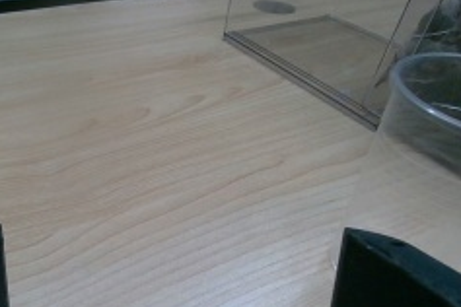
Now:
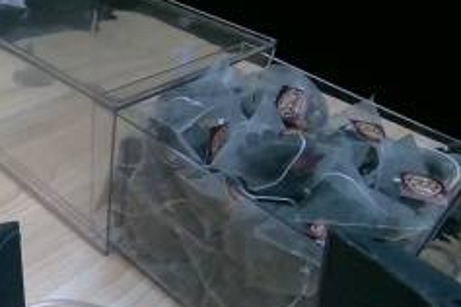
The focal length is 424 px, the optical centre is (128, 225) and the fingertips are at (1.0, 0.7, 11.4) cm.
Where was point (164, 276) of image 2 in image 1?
[442, 146]
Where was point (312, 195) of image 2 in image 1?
out of view
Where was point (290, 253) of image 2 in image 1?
out of view
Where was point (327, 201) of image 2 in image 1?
out of view
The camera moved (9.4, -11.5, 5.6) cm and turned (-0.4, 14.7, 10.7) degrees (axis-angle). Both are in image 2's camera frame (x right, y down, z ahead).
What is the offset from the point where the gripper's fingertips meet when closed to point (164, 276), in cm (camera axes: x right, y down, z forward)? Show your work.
Same point in image 1: (442, 146)
Lens distortion: small
Corrected for the turn = (442, 146) rotated by (0.4, -14.7, -10.7) degrees = (282, 113)
Disparity in y = 113 − 276 = -163 px
Pixels from centre = 113 − 225 = -112 px
Depth = (focal length × move down − pixels from centre × move ahead) / disparity = (424 × (-11.5) − (-112) × 5.6) / (-163) = (-4876 − (-627.2)) / (-163) = -4248.8 / (-163) = 26.1 cm
Right of the camera = (x − centre x) × depth / focal length = (164 − 128) × 26.1 / 424 = 2.2 cm
Down from the camera = (y − centre y) × depth / focal length = (276 − 225) × 26.1 / 424 = 3.1 cm
From the fingertips = (right, down, depth) − fingertips = (2.2, 3.1, 26.1) − (1.0, 0.7, 11.4) = (1.2, 2.4, 14.7) cm
Would closing now pinch that exact spot? no
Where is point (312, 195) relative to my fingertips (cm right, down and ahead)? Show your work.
Same point in image 1: out of view, so can't triangulate
Depth by eye ≈ 19.7 cm
Right of the camera = (x − centre x) × depth / focal length = (312 − 128) × 19.7 / 424 = 8.5 cm
Down from the camera = (y − centre y) × depth / focal length = (195 − 225) × 19.7 / 424 = -1.4 cm
From the fingertips = (right, down, depth) − fingertips = (8.5, -1.4, 19.7) − (1.0, 0.7, 11.4) = (7.5, -2.1, 8.3) cm
Would closing now pinch that exact spot? no
